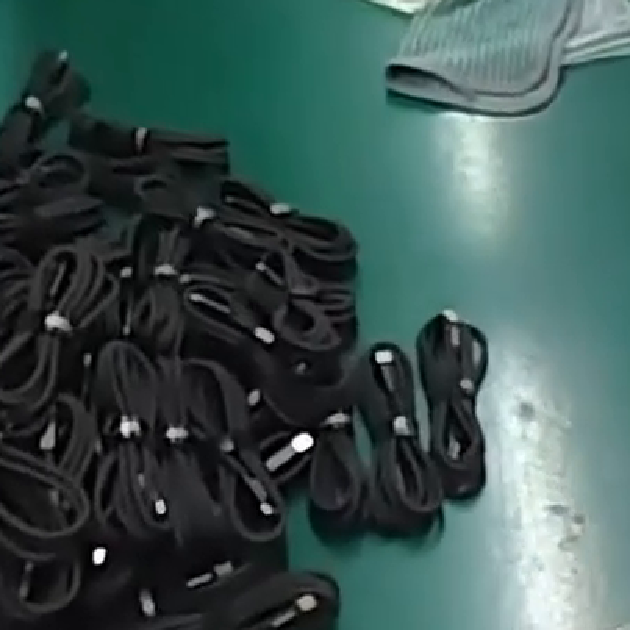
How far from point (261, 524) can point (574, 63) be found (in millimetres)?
412

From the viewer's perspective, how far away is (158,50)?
0.970 m

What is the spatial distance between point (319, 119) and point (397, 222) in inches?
4.18

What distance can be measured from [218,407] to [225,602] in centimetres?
12.2

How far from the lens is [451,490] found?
0.594m

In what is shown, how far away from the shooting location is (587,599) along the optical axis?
0.556m

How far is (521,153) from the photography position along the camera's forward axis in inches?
31.19

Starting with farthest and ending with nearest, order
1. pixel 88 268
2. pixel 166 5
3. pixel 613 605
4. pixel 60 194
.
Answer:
1. pixel 166 5
2. pixel 60 194
3. pixel 88 268
4. pixel 613 605

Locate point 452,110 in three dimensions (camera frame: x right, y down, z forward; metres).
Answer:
(0.095, -0.139, 0.801)

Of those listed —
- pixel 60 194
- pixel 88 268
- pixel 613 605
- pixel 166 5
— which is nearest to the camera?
pixel 613 605

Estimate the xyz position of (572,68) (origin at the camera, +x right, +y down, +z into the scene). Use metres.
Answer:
(0.177, -0.169, 0.796)

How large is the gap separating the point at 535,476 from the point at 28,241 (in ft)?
1.063

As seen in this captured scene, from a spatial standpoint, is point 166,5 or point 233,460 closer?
point 233,460

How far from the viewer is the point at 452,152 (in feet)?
3.236

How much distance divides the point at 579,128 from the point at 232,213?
0.800 feet

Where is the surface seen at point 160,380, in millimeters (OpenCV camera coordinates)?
(-80, 35, 621)

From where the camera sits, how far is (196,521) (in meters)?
0.563

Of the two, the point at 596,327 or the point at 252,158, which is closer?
the point at 596,327

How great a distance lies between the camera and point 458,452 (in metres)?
0.613

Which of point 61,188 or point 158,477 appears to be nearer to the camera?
point 158,477

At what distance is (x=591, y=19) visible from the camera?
2.690ft

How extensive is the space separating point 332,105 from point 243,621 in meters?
0.539

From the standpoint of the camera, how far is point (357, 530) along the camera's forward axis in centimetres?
60.2
